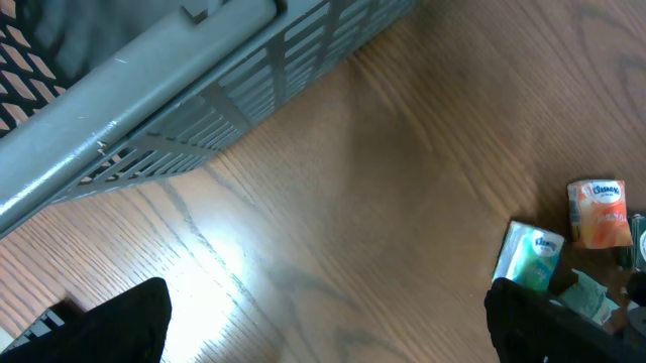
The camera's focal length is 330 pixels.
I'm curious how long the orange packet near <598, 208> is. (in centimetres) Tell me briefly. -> I'd guess 7.4 centimeters.
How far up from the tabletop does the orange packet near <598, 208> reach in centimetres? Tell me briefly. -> Its top is 3.4 centimeters up.
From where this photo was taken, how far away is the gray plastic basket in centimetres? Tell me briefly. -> The camera is 11.2 centimeters from the gray plastic basket.
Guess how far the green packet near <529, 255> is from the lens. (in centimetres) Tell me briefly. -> 34.4 centimeters, roughly.
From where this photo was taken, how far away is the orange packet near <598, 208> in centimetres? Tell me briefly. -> I'd say 35.4 centimeters.
